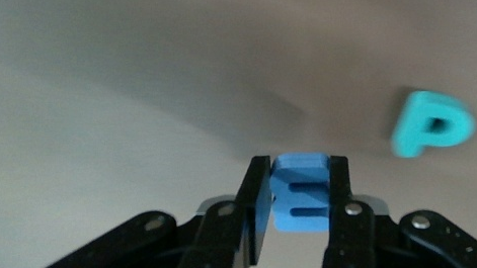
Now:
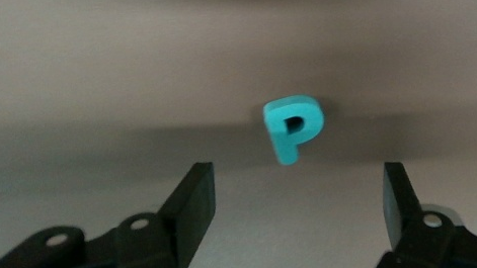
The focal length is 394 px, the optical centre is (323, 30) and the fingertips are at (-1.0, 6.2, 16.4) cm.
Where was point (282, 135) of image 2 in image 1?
[416, 129]
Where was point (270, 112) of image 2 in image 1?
[420, 102]
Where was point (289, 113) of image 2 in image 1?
[439, 114]
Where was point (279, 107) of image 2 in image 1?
[432, 102]
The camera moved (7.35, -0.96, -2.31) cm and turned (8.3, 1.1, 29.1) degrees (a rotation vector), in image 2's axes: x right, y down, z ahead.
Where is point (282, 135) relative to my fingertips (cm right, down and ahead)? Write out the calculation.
Same point in image 1: (416, 129)
Lens distortion: small
With the camera's turn undone = (416, 129) rotated by (-8.3, -1.1, -29.1) degrees = (464, 130)
Shift in x = 464 − 282 = 182 px
Pixels from centre = 464 − 323 = 141 px
Depth = (focal length × move right − pixels from centre × move ahead) / shift = (394 × 7.35 − 141 × (-2.31)) / 182 = (2895.9 − (-325.71)) / 182 = 3221.61 / 182 = 17.7 cm
Right of the camera = (x − centre x) × depth / focal length = (282 − 323) × 17.7 / 394 = -1.8 cm
Down from the camera = (y − centre y) × depth / focal length = (135 − 30) × 17.7 / 394 = 4.7 cm
Offset = (right, down, depth) − fingertips = (-1.8, 4.7, 17.7) − (-1.0, 6.2, 16.4) = (-0.8, -1.5, 1.3) cm
Between the fingers? maybe
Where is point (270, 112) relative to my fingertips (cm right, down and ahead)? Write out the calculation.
Same point in image 1: (420, 102)
Lens distortion: small
With the camera's turn undone = (420, 102) rotated by (-8.3, -1.1, -29.1) degrees = (452, 103)
Shift in x = 452 − 270 = 182 px
Pixels from centre = 452 − 323 = 129 px
Depth = (focal length × move right − pixels from centre × move ahead) / shift = (394 × 7.35 − 129 × (-2.31)) / 182 = (2895.9 − (-297.99)) / 182 = 3193.89 / 182 = 17.5 cm
Right of the camera = (x − centre x) × depth / focal length = (270 − 323) × 17.5 / 394 = -2.4 cm
Down from the camera = (y − centre y) × depth / focal length = (112 − 30) × 17.5 / 394 = 3.6 cm
Offset = (right, down, depth) − fingertips = (-2.4, 3.6, 17.5) − (-1.0, 6.2, 16.4) = (-1.4, -2.6, 1.1) cm
Between the fingers? no
